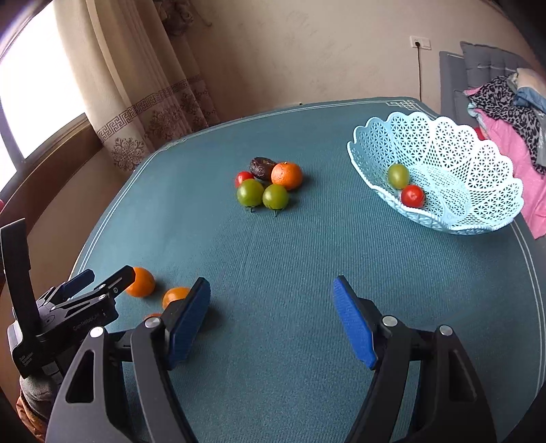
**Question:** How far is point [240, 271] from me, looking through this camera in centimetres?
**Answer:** Approximately 21.0 centimetres.

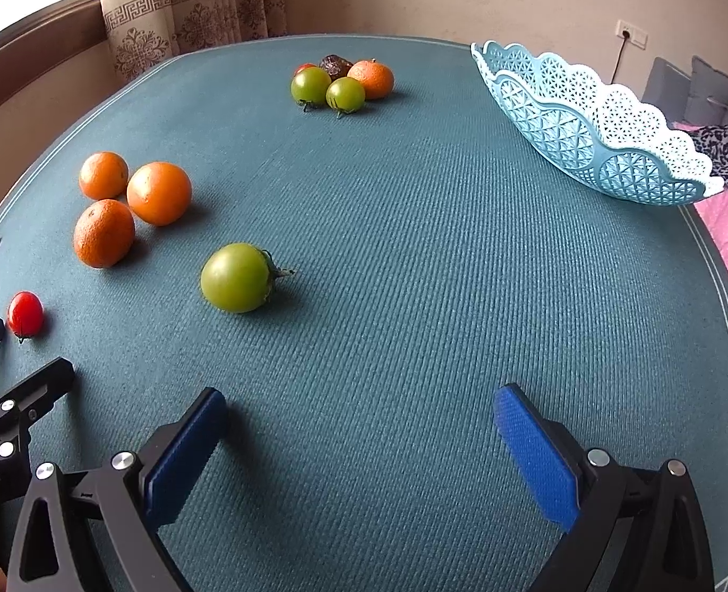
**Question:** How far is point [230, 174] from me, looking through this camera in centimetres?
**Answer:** Approximately 18.7 centimetres.

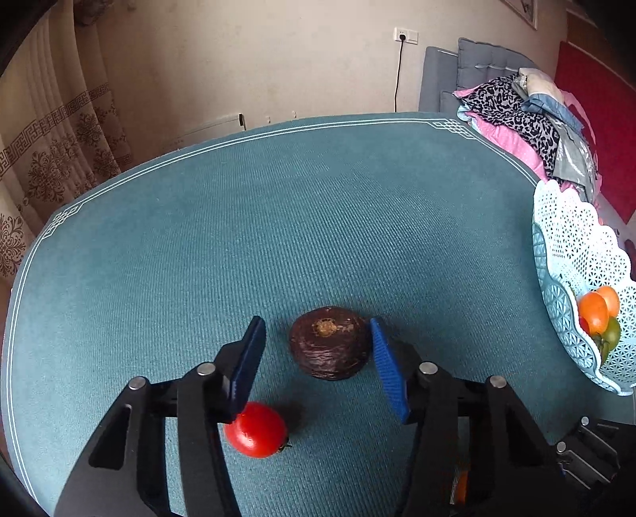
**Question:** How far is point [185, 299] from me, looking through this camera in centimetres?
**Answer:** Approximately 14.5 centimetres.

